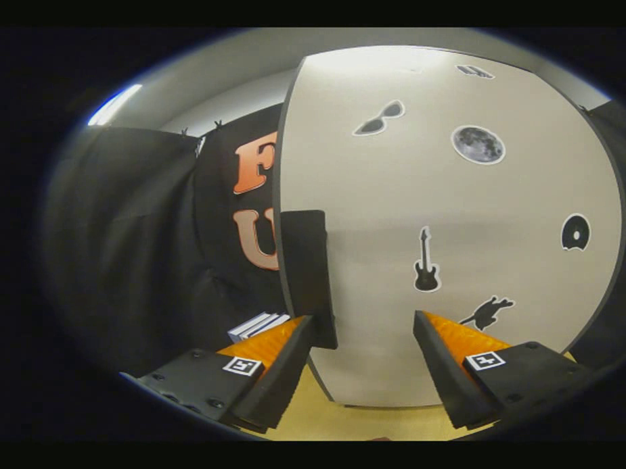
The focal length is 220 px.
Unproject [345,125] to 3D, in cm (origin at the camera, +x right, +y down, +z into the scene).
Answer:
(2.1, -10.1, 15.7)

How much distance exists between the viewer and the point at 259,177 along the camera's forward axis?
2.695 ft

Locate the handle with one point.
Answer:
(308,261)

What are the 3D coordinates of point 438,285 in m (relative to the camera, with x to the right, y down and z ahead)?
(0.092, 0.044, 0.142)

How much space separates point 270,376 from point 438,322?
0.339 feet

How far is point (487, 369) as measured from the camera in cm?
4.9

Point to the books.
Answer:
(258,324)

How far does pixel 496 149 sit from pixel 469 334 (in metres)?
0.15

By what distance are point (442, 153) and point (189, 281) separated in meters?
1.03

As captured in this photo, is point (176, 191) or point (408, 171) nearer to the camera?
point (408, 171)

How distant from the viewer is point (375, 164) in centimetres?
15.1

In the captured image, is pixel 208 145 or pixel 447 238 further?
pixel 208 145

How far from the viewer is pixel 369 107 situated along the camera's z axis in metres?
0.15

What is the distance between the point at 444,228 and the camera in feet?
0.45

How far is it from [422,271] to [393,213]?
5.4 centimetres

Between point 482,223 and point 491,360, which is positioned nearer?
point 491,360

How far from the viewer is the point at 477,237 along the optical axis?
0.13 meters

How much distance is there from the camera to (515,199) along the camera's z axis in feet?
0.36

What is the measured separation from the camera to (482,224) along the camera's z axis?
0.12 meters

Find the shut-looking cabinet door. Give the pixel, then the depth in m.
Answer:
[465, 214], 0.128 m
